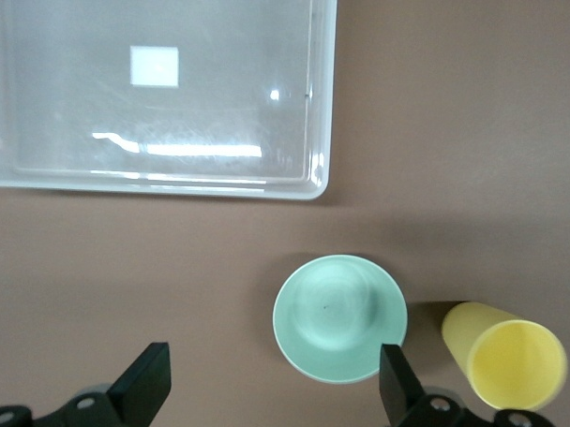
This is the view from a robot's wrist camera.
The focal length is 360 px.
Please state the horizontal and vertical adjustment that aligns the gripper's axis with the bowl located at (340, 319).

right 0.054 meters, down 0.048 meters

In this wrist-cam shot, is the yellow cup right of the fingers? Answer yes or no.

yes

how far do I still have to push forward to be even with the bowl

0.201 meters

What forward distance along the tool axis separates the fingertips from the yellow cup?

0.170 meters

